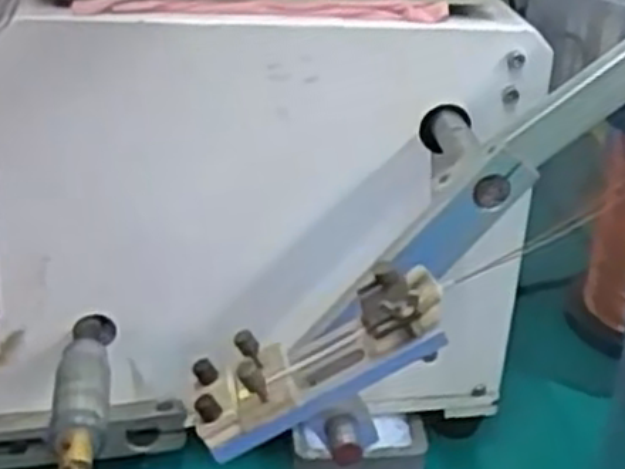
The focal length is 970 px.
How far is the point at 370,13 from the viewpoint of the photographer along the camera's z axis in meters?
0.536

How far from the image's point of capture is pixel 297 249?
60.2 cm

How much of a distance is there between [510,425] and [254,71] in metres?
0.333

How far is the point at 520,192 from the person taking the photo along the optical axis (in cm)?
49.8

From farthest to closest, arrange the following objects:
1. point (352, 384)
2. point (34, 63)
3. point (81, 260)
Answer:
point (81, 260)
point (34, 63)
point (352, 384)

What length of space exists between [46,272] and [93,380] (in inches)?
3.22

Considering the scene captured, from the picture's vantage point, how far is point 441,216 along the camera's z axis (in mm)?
500

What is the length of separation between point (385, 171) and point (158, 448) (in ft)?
0.741

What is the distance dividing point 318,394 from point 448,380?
21.1cm

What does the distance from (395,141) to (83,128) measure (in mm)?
180

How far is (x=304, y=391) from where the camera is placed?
1.538 feet

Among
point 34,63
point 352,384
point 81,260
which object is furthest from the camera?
point 81,260

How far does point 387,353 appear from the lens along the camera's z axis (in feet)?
1.520

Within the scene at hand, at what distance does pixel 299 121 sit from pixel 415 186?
0.081 meters

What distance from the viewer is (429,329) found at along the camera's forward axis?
0.458m

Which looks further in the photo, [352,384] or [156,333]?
[156,333]

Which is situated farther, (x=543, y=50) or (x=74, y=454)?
(x=543, y=50)

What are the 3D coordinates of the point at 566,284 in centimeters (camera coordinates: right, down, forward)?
(22.5, 4.5, 85.7)

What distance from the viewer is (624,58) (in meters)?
0.486

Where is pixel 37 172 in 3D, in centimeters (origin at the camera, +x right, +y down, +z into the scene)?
(-15.6, -3.6, 56.5)

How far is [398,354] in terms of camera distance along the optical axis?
462 millimetres

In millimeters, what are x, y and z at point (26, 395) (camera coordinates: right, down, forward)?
(-170, 95, 602)

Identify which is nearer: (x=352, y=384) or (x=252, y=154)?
(x=352, y=384)
